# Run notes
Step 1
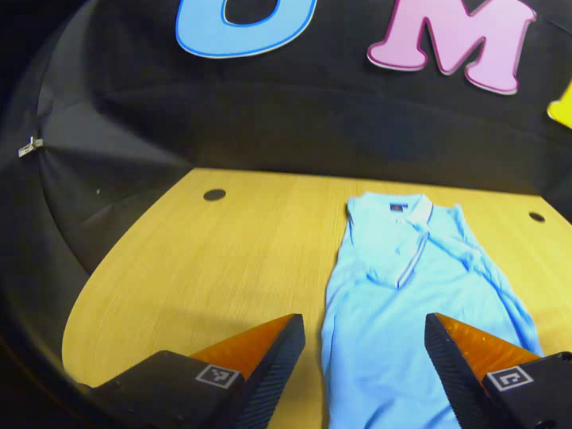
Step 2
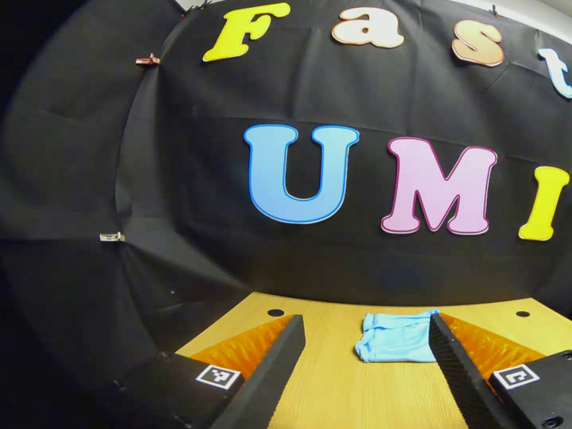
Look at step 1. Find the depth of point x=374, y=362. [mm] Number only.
235

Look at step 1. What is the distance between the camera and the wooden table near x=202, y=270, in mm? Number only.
380

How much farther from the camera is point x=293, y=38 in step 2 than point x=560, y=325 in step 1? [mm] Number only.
487

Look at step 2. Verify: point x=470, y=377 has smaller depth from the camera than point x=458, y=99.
yep

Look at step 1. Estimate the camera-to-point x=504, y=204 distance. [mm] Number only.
491

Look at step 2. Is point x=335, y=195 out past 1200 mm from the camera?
nope

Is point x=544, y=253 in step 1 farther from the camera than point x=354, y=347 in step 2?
nope

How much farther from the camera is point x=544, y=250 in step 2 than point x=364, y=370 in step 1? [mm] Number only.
323

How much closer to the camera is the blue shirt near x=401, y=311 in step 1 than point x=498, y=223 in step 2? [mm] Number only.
304

